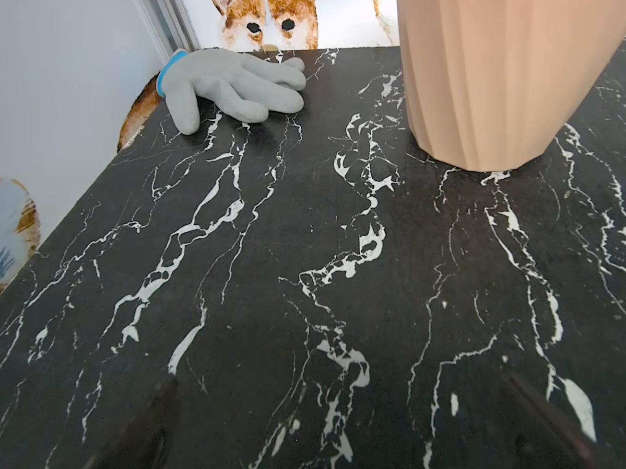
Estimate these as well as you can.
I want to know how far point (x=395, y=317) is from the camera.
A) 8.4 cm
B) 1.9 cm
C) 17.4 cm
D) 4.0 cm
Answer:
C
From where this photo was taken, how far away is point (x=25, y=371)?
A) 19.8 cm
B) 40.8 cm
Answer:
A
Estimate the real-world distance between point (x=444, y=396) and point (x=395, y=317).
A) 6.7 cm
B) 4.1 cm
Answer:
B
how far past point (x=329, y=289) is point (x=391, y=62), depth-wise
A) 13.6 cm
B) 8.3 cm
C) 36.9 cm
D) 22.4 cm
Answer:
A
